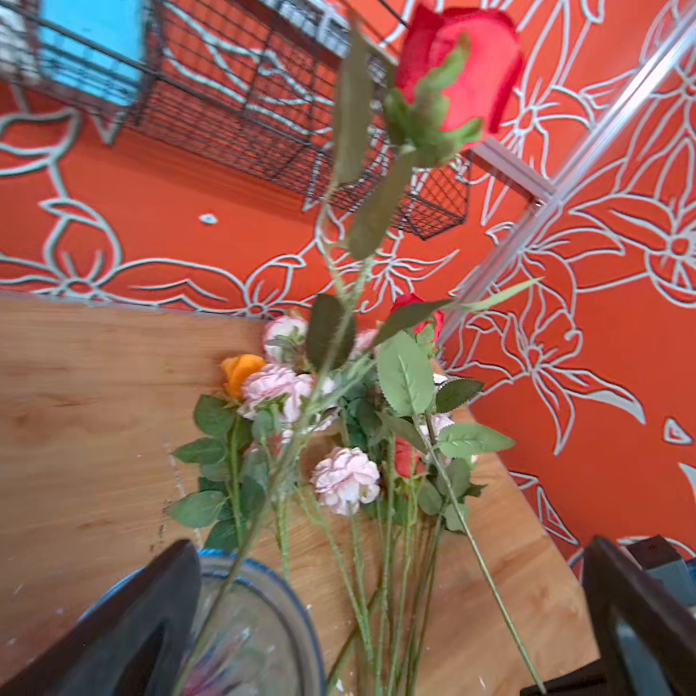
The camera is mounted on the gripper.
**Up or down from the gripper's aim in the wrist cam: how far to the red rose in cm? Return JSON. Use signs: + is down.**
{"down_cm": -10.7}

**Which way is the flowers from the gripper, left or right? Return JSON.**
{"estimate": "left"}

**Left or right: where is the red rose relative to the jaws? Return JSON.**
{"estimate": "right"}

